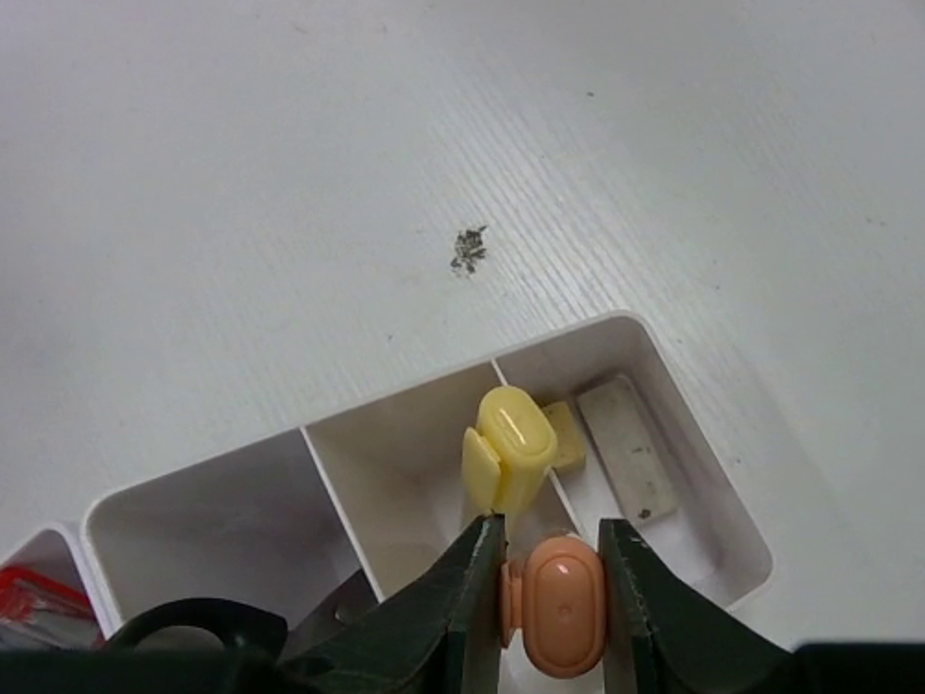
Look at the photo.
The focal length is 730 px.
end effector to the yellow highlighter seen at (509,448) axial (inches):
1.1
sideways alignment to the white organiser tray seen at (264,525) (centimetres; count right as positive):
-8.4
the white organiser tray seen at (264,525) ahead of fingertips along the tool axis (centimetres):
3.5
